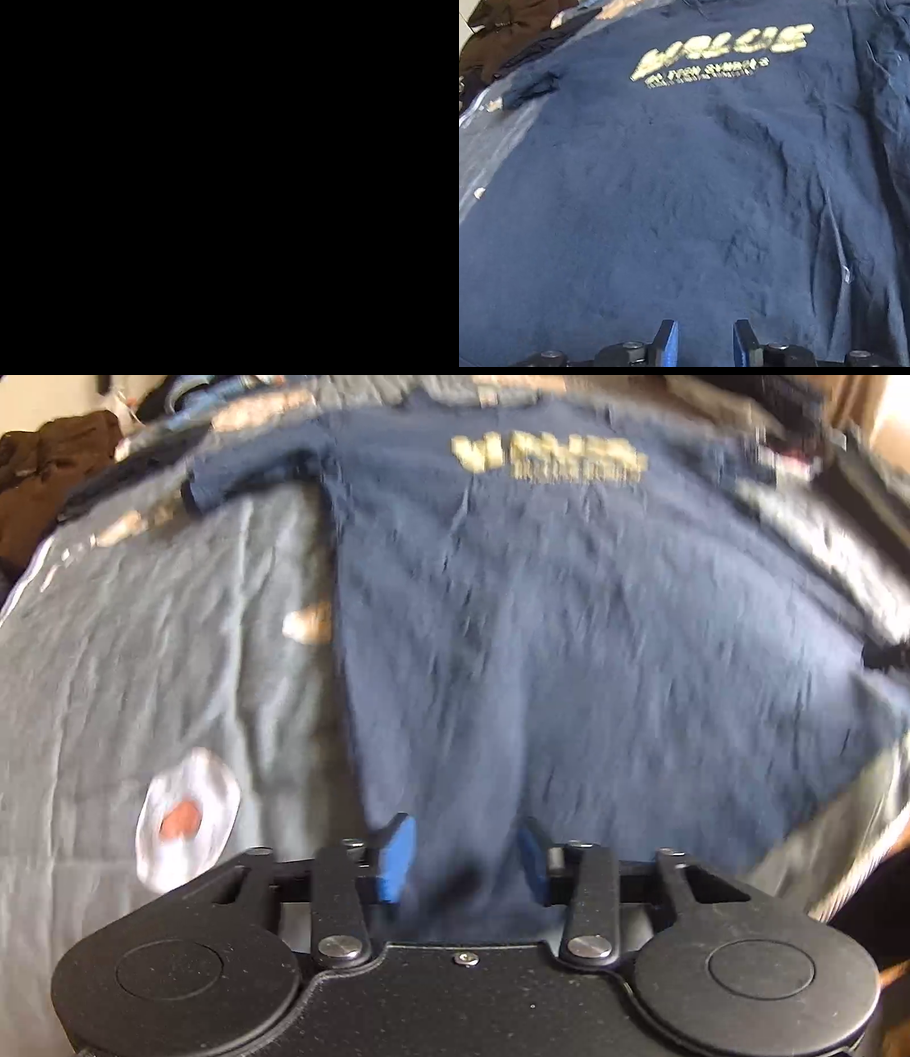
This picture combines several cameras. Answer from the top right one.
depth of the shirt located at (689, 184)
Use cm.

27.6

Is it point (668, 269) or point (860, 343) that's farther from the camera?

point (668, 269)

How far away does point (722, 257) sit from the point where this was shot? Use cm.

22.2

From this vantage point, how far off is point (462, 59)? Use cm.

133.1

